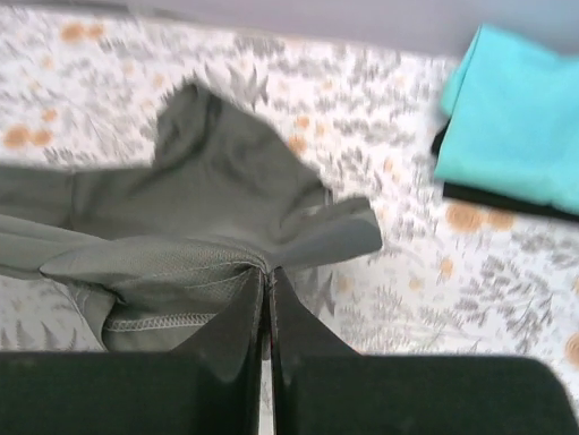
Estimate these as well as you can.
From the viewpoint of this photo, the folded teal t-shirt near (548, 129) is 50.5cm away.
From the viewpoint of this photo, the surface at (227, 315) is 9.9cm away.
From the viewpoint of this photo, the bunched grey cloth near (193, 186) is 51.7cm away.
From the viewpoint of this photo, the surface at (544, 193) is 48.2cm away.
